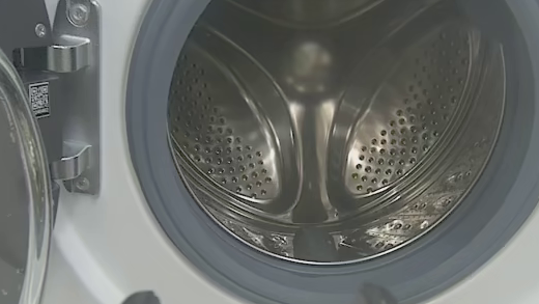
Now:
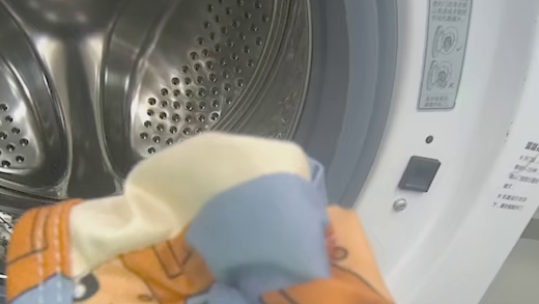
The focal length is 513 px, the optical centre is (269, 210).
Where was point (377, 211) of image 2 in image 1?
out of view
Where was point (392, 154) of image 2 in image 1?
out of view
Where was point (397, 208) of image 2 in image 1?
out of view
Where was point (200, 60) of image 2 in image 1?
[404, 116]
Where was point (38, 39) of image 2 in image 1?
[291, 104]
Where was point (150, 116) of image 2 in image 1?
[361, 160]
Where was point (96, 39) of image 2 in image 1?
[330, 104]
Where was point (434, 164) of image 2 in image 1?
out of view
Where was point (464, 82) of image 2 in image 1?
out of view
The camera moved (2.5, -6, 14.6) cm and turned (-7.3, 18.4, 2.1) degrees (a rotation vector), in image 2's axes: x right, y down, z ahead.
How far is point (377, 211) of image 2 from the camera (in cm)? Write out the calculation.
In image 1: out of view, so can't triangulate
Estimated depth ~ 30.5 cm
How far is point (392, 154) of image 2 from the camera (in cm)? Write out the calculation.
In image 1: out of view, so can't triangulate
Estimated depth ~ 28.3 cm
